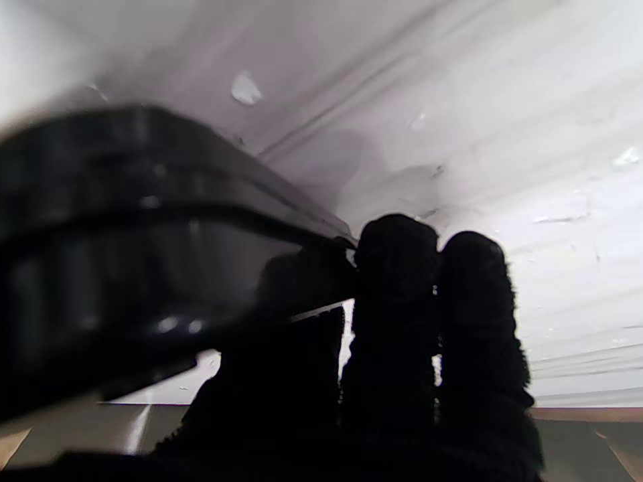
Operator: what depth is pixel column 282, row 75 at
In m, please.
Robot: 0.092 meters
Operator: What distance separates pixel column 198, row 25 from the camera in m?
Robot: 0.082 meters
Operator: In this picture, how far from the camera is pixel column 323, row 82 in m?
Robot: 0.095 meters
Operator: Tell me which of pixel column 605, row 306 and pixel column 234, row 129 sits nearer to the lens.
Robot: Pixel column 234, row 129
Operator: depth of pixel column 63, row 72
In m, please.
Robot: 0.090 meters
